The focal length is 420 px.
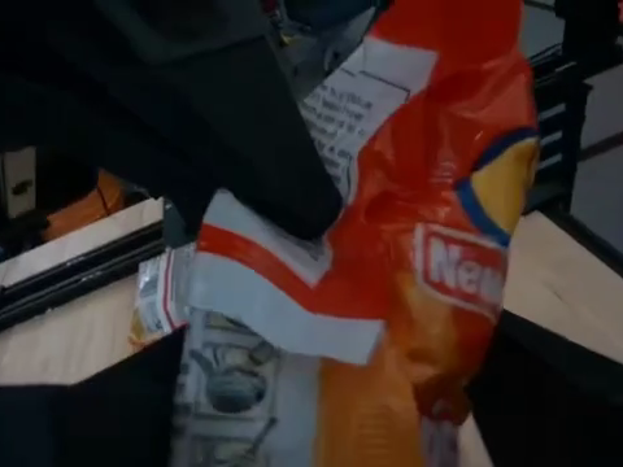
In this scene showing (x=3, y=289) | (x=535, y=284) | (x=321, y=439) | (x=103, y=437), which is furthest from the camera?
(x=3, y=289)

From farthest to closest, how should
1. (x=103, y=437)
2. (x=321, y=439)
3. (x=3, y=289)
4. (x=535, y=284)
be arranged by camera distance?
1. (x=3, y=289)
2. (x=535, y=284)
3. (x=321, y=439)
4. (x=103, y=437)

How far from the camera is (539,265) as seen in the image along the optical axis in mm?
399

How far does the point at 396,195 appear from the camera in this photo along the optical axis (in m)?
0.07

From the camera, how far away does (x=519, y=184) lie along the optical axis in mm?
75

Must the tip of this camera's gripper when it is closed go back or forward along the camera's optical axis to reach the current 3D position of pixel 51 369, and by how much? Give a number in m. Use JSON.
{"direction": "forward", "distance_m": 0.386}

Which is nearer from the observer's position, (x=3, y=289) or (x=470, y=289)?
(x=470, y=289)

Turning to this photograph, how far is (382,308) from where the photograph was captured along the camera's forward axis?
0.225ft

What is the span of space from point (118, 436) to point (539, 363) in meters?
0.06

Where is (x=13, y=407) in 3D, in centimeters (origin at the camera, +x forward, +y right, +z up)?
(3.4, -2.4, -1.4)

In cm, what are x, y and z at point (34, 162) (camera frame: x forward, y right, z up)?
(13.4, -8.8, 2.2)

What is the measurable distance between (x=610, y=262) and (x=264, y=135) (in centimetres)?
42.1

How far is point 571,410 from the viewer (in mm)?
61

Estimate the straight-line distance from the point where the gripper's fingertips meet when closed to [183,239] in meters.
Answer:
0.49

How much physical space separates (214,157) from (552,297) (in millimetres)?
385

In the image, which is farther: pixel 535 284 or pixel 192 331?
pixel 535 284

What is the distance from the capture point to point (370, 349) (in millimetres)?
66

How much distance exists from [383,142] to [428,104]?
0.035 feet

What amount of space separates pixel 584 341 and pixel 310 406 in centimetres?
35.3

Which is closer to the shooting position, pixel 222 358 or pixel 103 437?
pixel 103 437

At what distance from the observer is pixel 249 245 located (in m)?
0.07

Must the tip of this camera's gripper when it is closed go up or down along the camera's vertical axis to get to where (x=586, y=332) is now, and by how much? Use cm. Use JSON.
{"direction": "down", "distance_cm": 6.2}

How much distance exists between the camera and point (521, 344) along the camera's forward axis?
73 millimetres

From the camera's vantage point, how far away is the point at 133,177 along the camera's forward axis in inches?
3.26

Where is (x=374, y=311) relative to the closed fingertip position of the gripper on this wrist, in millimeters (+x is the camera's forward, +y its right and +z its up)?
(-41, -2, 7)

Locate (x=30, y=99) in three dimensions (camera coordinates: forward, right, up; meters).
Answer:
(0.078, -0.052, 0.025)

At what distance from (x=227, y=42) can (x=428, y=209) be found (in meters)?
0.04
